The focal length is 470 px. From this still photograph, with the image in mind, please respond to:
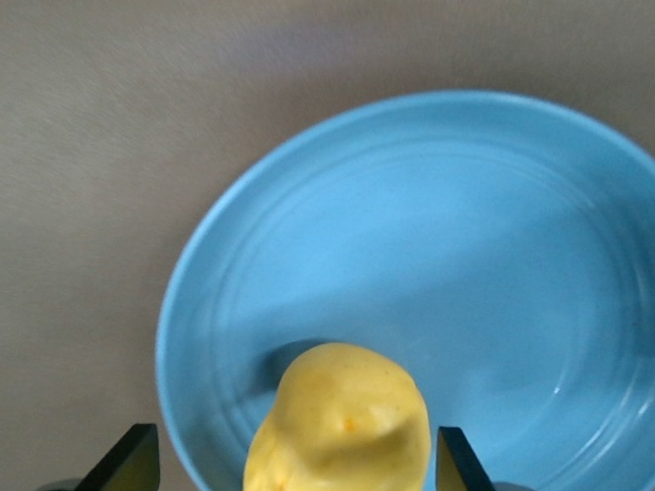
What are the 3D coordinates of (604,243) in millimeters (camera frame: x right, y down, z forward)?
(101, -1, 171)

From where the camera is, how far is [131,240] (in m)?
0.177

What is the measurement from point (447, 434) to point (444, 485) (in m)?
0.015

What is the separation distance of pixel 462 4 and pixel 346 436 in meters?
0.145

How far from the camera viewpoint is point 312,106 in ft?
0.540

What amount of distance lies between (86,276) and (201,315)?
4.8 centimetres

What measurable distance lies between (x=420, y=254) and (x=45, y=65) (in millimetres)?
145

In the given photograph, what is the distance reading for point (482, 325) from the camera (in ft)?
0.603

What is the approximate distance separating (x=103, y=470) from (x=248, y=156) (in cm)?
10.7

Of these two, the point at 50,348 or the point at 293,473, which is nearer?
the point at 293,473

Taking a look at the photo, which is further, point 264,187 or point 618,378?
point 618,378

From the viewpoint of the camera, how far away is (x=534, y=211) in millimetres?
171

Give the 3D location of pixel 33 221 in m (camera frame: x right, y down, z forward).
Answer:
(-0.108, -0.009, 0.175)

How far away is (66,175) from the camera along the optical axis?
0.559 feet

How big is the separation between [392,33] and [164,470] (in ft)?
0.653

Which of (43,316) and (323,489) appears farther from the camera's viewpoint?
(43,316)

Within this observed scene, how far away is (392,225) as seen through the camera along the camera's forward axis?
17.3 centimetres

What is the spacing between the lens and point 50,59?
160 mm

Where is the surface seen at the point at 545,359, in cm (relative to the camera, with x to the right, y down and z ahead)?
(8.8, 4.6, 18.7)

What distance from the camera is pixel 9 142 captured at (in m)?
0.167

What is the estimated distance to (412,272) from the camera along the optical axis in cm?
17.8
